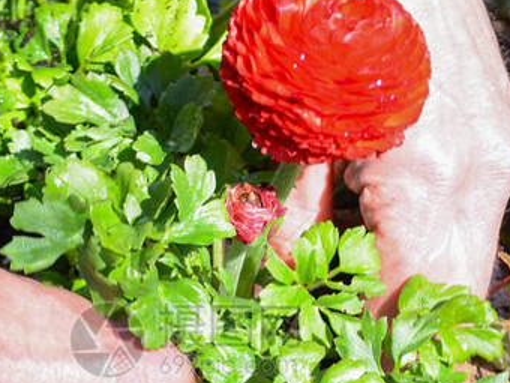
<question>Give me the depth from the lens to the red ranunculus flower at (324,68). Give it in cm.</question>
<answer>roughly 62.8 centimeters</answer>
